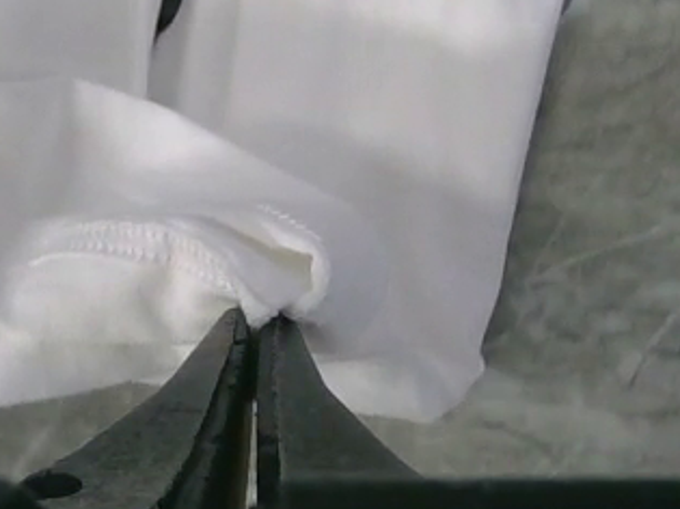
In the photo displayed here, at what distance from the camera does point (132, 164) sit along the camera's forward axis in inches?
7.17

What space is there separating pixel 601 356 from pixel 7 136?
7.08 inches

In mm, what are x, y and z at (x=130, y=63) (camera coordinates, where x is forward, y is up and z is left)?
(270, 62, 68)

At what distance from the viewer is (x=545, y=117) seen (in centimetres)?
24.9

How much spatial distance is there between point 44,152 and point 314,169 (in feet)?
0.329

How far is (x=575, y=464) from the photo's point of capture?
0.885 feet

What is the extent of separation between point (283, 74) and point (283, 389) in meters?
0.176

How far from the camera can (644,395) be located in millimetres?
260

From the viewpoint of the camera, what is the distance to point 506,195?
0.252 m

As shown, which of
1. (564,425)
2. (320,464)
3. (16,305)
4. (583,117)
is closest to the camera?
(320,464)

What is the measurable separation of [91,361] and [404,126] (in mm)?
128

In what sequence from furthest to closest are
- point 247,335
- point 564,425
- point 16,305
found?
1. point 564,425
2. point 16,305
3. point 247,335

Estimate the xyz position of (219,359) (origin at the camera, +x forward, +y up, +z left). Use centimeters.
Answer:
(11.6, -1.4, 1.7)

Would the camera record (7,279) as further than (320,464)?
Yes

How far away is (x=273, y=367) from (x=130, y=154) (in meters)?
0.088

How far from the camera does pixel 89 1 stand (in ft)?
0.893

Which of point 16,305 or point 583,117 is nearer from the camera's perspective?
point 16,305

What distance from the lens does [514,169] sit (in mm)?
250

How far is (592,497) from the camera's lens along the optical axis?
0.035 m

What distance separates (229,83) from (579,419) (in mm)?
151

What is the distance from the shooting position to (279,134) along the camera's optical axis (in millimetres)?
265

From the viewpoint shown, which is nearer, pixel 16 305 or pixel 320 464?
pixel 320 464

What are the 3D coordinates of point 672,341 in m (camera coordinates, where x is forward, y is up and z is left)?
(0.255, -0.025, -0.097)
